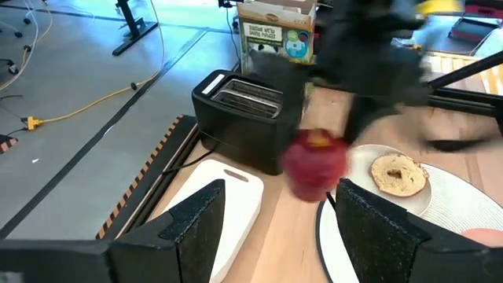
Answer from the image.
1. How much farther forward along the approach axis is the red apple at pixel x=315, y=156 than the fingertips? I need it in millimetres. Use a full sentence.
The approach depth from the fingertips to the red apple at pixel x=315, y=156 is about 151 millimetres.
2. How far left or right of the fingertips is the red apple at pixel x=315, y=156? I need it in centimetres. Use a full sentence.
The lateral move that lines the hand up with the red apple at pixel x=315, y=156 is 5.4 centimetres to the right.
